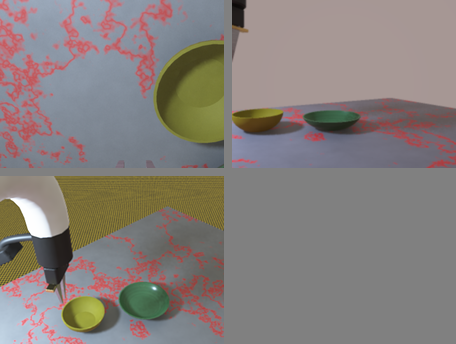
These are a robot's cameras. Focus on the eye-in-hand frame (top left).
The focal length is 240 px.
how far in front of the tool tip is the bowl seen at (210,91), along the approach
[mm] 138 mm
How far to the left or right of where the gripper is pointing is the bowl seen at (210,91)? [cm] right 8.3 cm
